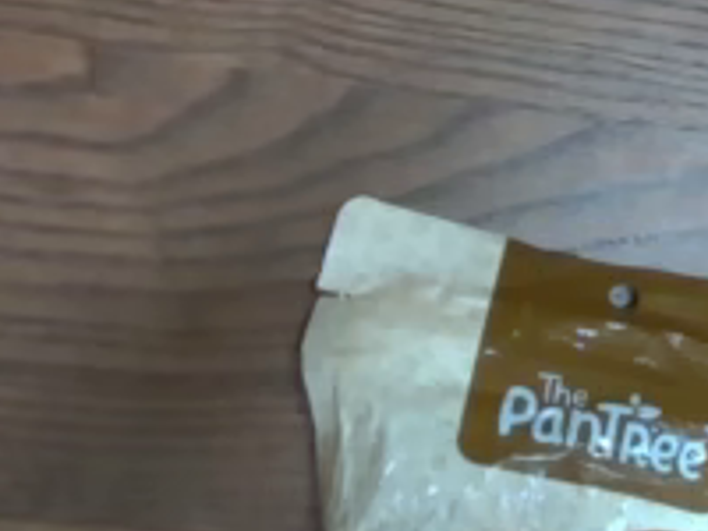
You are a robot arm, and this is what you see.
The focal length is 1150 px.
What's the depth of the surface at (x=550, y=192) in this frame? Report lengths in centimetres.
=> 31 cm.
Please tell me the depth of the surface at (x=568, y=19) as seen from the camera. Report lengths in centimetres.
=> 31 cm.
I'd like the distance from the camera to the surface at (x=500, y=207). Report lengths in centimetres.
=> 31 cm.
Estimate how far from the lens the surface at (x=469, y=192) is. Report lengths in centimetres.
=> 31 cm.
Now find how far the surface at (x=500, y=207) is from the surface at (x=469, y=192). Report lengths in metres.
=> 0.01 m.
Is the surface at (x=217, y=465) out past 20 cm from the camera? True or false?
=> True.
